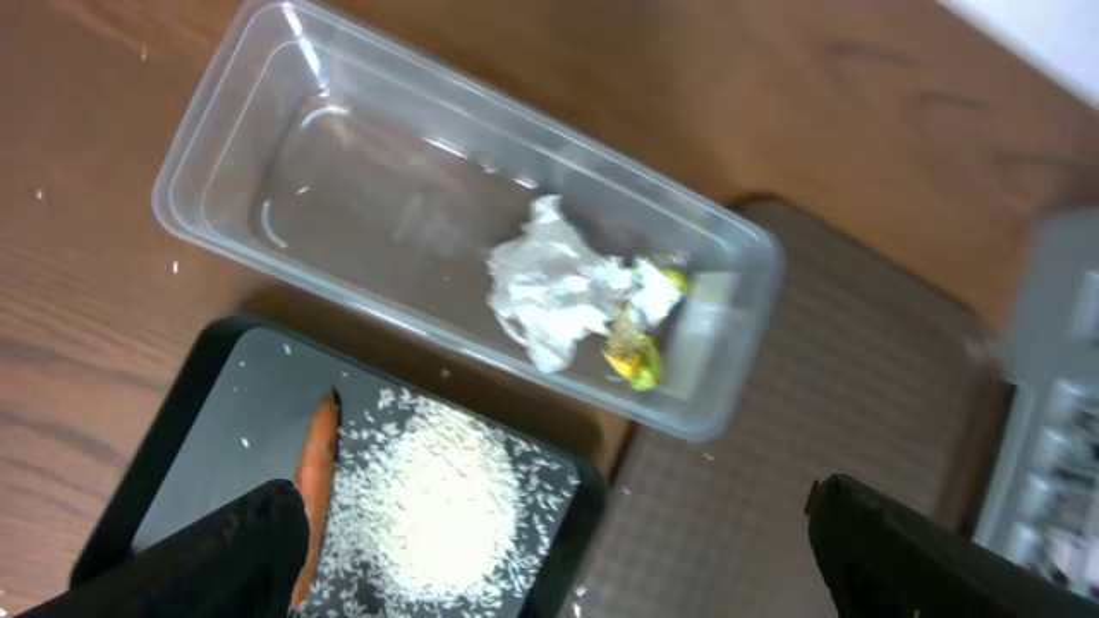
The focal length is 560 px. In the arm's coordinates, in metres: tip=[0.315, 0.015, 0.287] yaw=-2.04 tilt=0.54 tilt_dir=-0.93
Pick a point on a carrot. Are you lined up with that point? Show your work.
Carrot: pixel (318, 452)
Going straight down, the gripper lands at: (441, 366)
Gap right in the image ≈ -0.077 m
Gap up in the image ≈ -0.052 m
Image right, in the arm's axes = (cos(yaw), sin(yaw)) = (cos(-2.04), sin(-2.04)) = (-0.452, -0.892)
Image up, in the arm's axes = (-sin(yaw), cos(yaw)) = (0.892, -0.452)
Move = gap right * image right + gap up * image up = -0.077 * (-0.452, -0.892) + (-0.052) * (0.892, -0.452) = (-0.012, 0.092) m
New position = tip + move = (0.315, 0.015) + (-0.012, 0.092) = (0.303, 0.107) m
Length of the move = sqrt((-0.012)^2 + 0.092^2) = 0.093 m
Lined up (within 0.02 m)? 0.093 >= 0.02, so no
